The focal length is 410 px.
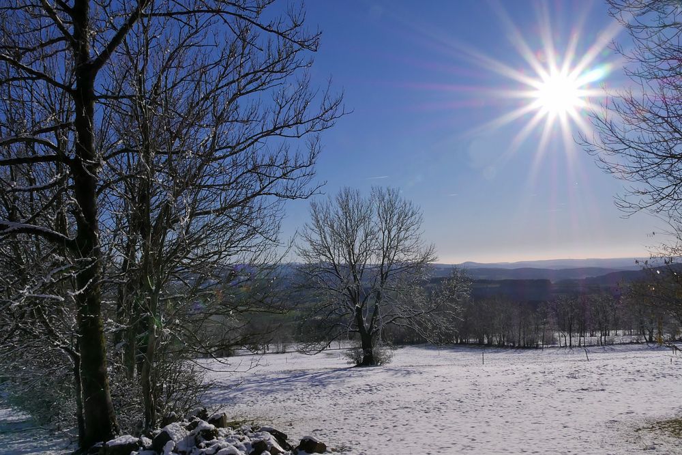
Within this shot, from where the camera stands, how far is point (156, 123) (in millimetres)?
5336

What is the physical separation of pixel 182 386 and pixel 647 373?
16002 millimetres

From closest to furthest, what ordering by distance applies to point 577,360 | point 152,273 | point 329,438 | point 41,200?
point 152,273 < point 41,200 < point 329,438 < point 577,360

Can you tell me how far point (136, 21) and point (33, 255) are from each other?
151 inches

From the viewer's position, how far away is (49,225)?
674 centimetres

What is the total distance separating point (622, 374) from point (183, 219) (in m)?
16.7

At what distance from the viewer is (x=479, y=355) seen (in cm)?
4522

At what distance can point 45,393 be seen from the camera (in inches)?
372

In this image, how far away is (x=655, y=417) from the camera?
903 cm

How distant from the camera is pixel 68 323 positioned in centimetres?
577

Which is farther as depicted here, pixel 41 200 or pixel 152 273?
pixel 41 200

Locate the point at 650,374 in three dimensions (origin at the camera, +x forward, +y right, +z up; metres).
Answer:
(14.69, 11.05, -5.23)

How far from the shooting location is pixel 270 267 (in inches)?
297

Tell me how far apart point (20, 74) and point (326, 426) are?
28.5ft

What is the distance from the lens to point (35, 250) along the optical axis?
6.70 metres

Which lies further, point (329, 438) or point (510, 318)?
point (510, 318)

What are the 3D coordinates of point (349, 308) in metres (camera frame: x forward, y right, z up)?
(21.69, 0.45, -4.27)

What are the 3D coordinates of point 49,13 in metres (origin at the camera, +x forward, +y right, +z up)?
(5.19, -3.67, 2.69)

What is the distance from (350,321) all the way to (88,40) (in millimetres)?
17967

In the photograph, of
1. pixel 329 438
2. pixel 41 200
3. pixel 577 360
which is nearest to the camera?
pixel 41 200

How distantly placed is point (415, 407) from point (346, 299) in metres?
10.8

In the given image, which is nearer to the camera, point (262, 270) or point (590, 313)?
point (262, 270)

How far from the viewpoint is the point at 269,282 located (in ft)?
25.4
